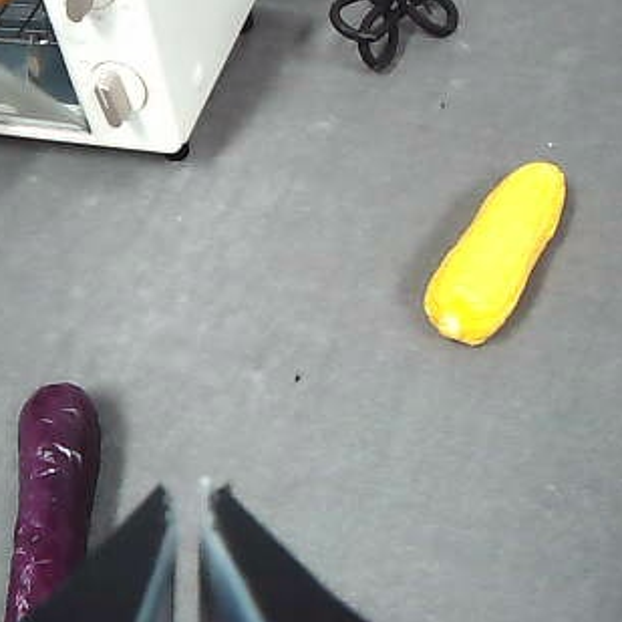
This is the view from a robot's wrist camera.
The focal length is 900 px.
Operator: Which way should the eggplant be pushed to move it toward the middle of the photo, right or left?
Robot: right
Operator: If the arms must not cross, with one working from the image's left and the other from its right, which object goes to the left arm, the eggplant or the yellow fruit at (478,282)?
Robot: the eggplant
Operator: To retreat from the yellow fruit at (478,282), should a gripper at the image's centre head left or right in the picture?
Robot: left
